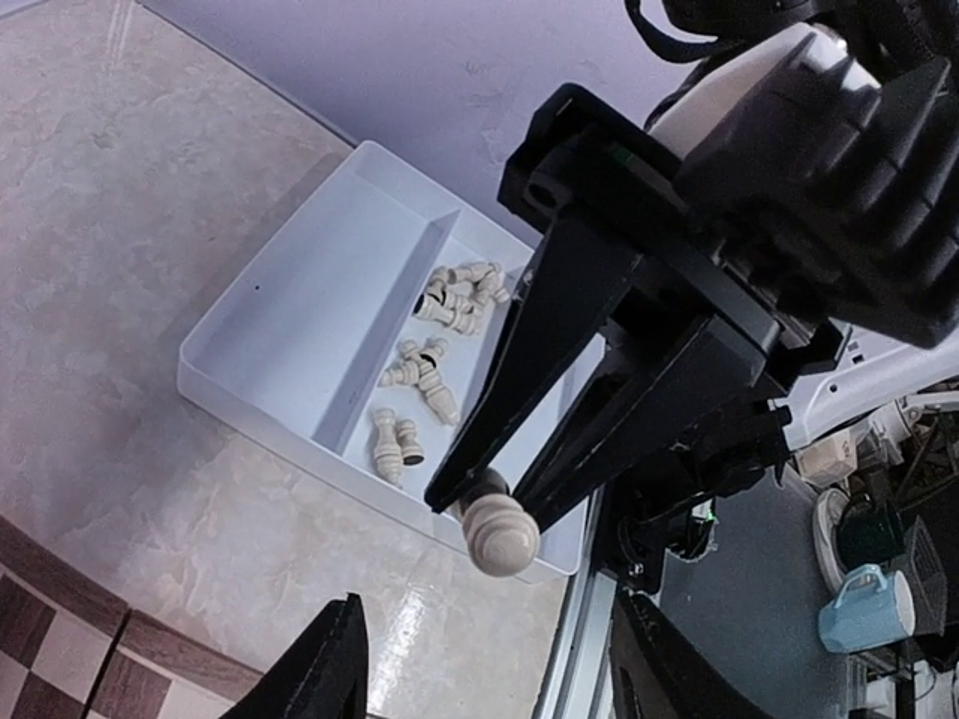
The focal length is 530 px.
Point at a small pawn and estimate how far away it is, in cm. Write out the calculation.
Pixel: (414, 456)
Edges: (404, 421), (415, 465)
Span in pixels = sqrt((415 - 404)**2 + (465 - 421)**2) = 45 px
True span ~ 2.8 cm
Distance from the camera = focal length * true span / span in pixels = 530 * 2.8 / 45 = 33.0 cm
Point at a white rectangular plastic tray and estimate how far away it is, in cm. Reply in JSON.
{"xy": [285, 358], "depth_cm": 31.0}
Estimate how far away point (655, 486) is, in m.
0.398
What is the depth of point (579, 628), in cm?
33.0
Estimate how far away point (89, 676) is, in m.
0.149
